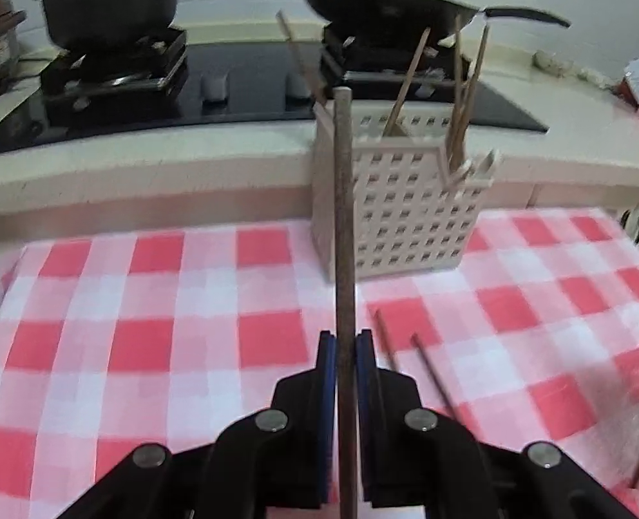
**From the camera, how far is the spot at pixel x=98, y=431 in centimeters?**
24.4 cm

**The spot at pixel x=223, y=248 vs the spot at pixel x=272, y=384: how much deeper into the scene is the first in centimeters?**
11.2 cm

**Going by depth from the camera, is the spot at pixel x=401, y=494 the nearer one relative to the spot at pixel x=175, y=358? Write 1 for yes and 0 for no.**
1

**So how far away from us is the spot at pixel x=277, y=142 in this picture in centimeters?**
37.8 cm

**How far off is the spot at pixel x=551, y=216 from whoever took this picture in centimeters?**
48.9 cm

